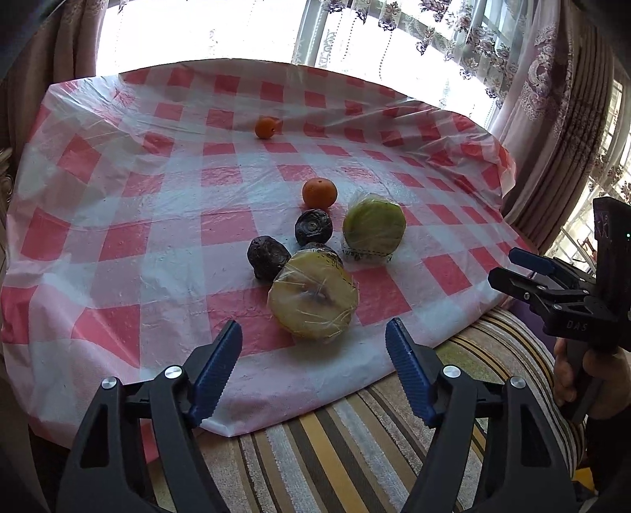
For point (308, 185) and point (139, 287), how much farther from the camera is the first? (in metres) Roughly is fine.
0.11 metres farther.

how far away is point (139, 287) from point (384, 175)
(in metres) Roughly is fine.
Close to 0.42 metres.

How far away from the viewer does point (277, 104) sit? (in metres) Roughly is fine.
Estimated at 0.48 metres.

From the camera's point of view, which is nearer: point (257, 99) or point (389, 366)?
Point (389, 366) is nearer.

